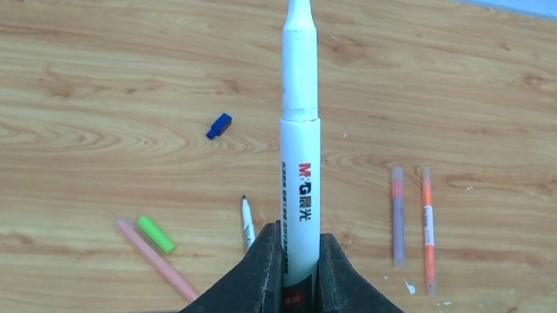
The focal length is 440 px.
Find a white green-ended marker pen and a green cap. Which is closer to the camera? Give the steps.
White green-ended marker pen: at (301, 119), depth: about 10.3 cm
Green cap: at (146, 225), depth: about 41.0 cm
Compare the depths: 10.3 < 41.0
Closer to the camera: white green-ended marker pen
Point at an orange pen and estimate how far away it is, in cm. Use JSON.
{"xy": [429, 242], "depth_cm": 48.1}
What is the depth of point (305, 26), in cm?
9.8
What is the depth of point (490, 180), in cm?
55.1
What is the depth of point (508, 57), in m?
0.682
